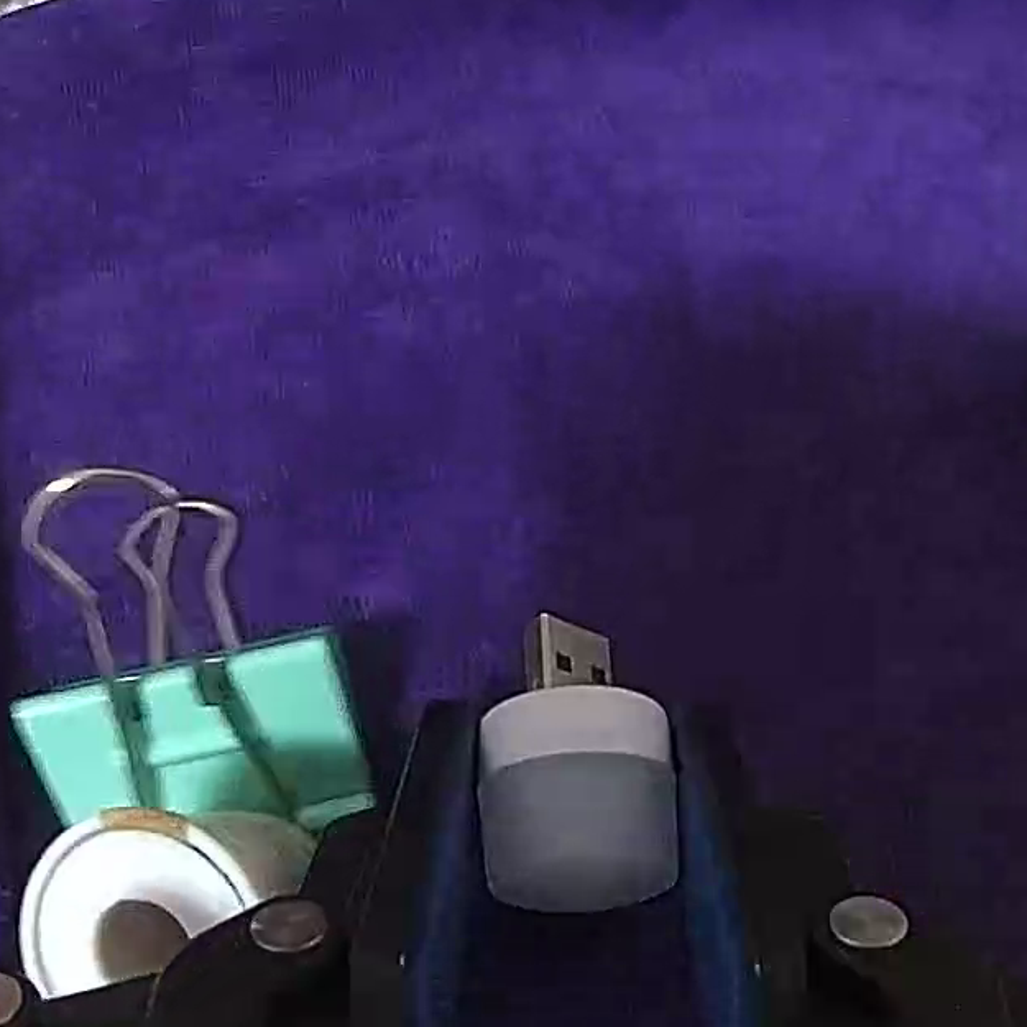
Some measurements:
Against the purple towel at (589, 257), is the white tape roll down or up in the picture?

Down.

With respect to the picture, does the white tape roll head down or up to reach the mint binder clip?

Up.

Is the 0.036 metres finger gap wide enough to fit the small USB plug-in light?

Yes.

When the mint binder clip is moved over to the purple towel at (589, 257), does it end up farther from the camera or closer to it?

Farther.

For reaching the purple towel at (589, 257), does the small USB plug-in light go up or down in the picture?

Up.

To get to the white tape roll, must the small USB plug-in light move right or left in the picture?

Left.

Compared with the purple towel at (589, 257), which side is the mint binder clip on in the image, left or right?

Left.

The purple towel at (589, 257) is where the white tape roll needs to go. Does it have to move closer to the camera or farther from the camera?

Farther.

